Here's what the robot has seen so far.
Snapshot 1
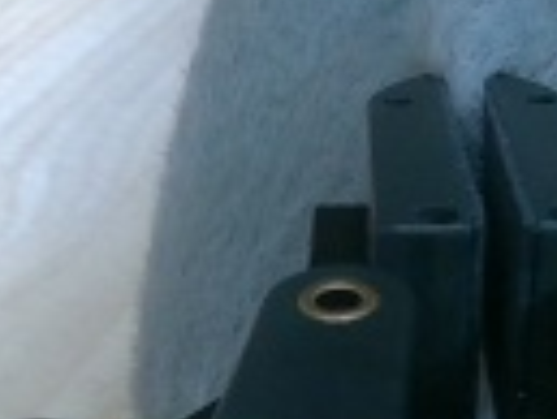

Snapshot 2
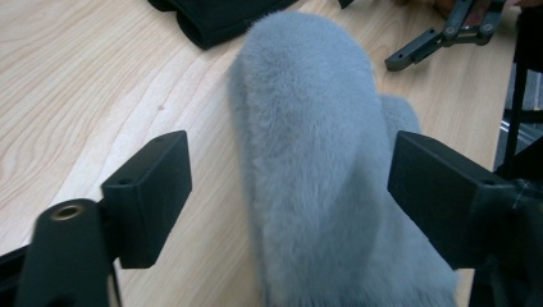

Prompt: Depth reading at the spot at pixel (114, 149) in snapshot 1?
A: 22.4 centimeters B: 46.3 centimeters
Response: A

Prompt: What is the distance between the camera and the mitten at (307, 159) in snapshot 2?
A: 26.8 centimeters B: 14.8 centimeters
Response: B

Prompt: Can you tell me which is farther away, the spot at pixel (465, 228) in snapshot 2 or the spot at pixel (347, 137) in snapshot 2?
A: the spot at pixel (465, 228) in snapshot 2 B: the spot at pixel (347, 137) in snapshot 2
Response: B

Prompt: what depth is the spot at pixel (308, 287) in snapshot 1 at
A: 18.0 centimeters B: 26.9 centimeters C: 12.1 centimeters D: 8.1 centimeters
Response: D

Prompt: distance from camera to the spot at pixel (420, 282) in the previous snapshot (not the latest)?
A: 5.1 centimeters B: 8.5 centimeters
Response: B

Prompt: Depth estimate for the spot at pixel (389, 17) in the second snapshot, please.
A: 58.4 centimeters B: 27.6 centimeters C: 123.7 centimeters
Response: B

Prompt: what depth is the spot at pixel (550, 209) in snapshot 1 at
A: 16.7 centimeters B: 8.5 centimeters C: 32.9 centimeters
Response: B

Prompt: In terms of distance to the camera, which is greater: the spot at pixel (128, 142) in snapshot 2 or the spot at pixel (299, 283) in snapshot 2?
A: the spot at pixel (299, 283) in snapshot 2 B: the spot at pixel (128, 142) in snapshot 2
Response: B

